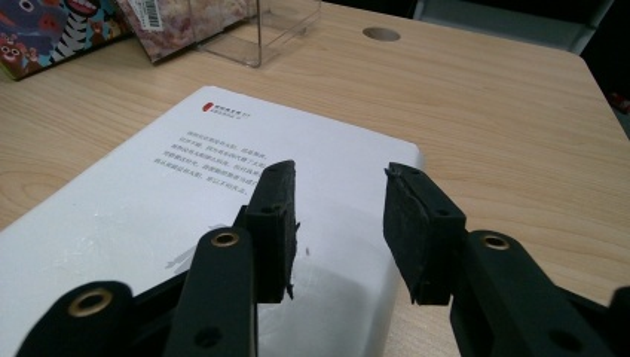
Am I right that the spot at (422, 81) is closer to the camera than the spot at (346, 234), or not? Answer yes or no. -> no
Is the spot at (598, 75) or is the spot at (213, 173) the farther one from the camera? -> the spot at (598, 75)
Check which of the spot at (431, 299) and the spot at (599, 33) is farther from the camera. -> the spot at (599, 33)
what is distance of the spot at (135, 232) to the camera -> 13.0 cm
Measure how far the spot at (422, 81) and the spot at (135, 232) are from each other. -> 30.0 cm
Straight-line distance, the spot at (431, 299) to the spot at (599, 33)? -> 198.0 cm
